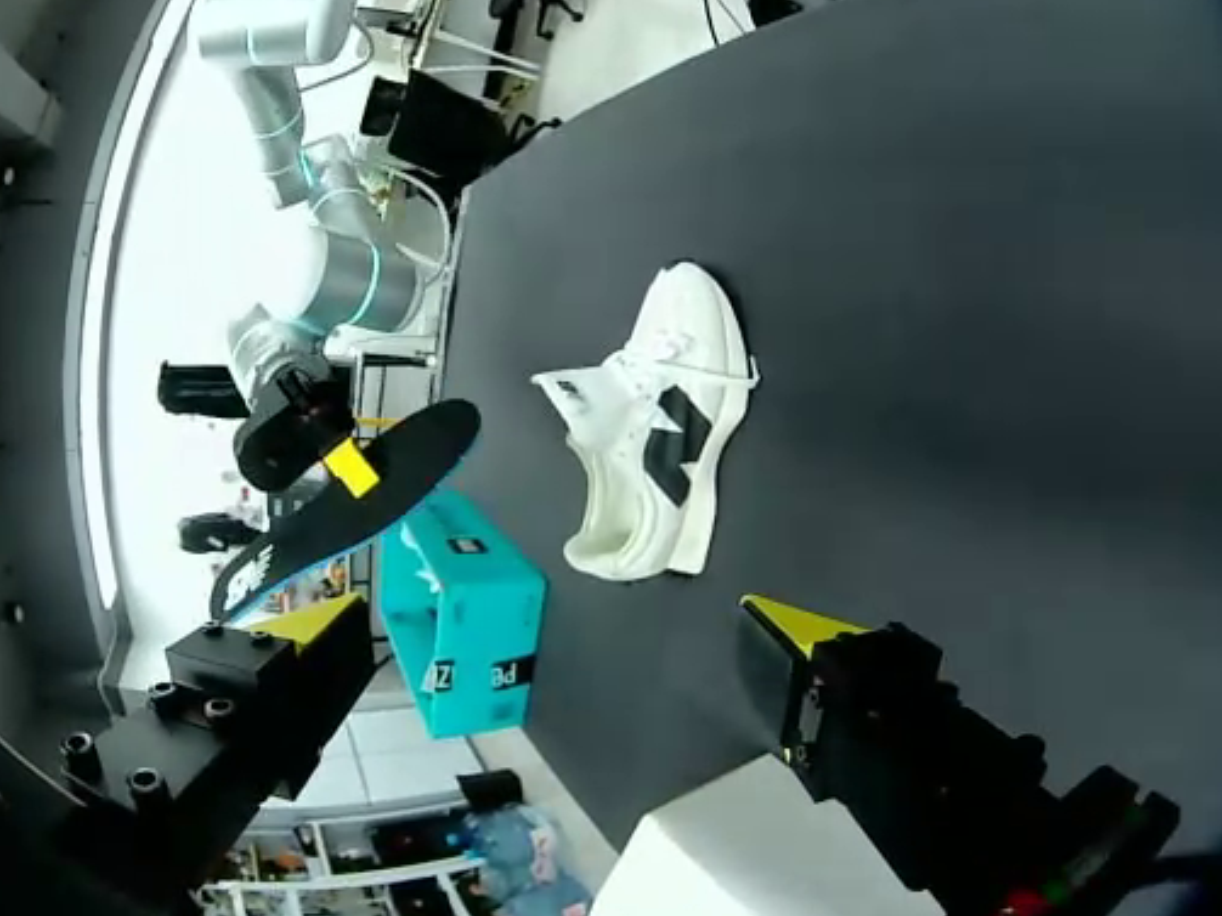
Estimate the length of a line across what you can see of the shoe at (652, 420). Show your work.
True size ~ 23.1 cm
Edges: (635, 325), (680, 572)
Apparent size = sqrt((680 - 635)**2 + (572 - 325)**2) = 251 px
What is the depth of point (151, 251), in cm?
244.8
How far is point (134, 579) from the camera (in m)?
2.684
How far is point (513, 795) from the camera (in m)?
2.271
